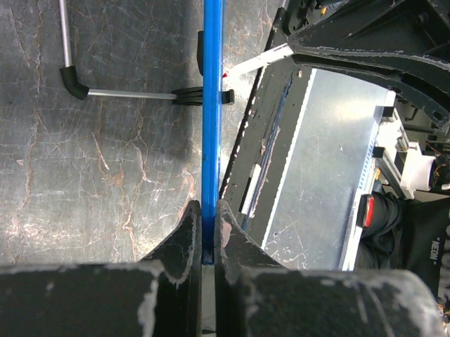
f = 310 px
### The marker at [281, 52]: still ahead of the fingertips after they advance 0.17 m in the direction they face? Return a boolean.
false

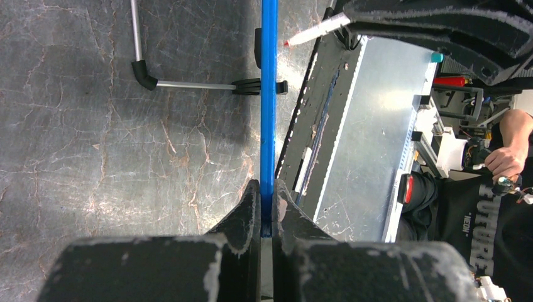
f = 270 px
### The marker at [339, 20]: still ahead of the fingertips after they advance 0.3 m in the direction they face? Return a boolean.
false

